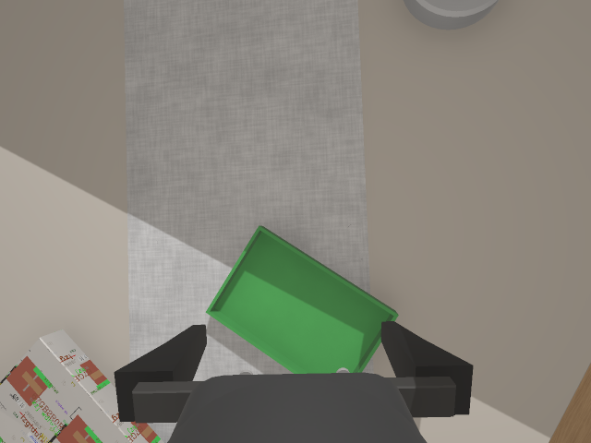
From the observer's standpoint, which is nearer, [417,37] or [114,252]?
[417,37]

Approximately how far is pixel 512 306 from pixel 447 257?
6.7cm

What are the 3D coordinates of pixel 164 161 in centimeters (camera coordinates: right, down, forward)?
(-13.0, -5.9, 32.5)

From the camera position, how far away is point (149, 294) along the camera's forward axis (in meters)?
0.32

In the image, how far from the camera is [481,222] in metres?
0.29

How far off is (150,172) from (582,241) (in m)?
0.40

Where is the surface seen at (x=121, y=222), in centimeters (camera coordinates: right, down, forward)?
(-17.6, 0.1, 32.9)

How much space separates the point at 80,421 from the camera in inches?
11.74

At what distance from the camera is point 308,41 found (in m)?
0.31

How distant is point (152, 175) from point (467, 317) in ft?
1.06

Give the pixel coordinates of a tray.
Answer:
(299, 309)

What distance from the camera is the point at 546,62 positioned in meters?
0.28

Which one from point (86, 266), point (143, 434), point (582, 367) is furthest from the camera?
point (86, 266)

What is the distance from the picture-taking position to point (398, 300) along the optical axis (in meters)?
0.29

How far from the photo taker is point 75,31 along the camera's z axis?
13.48 inches

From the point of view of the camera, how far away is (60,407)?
0.988ft

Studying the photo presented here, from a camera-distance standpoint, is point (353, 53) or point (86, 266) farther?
point (86, 266)

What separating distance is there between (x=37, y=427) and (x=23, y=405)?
0.02 m
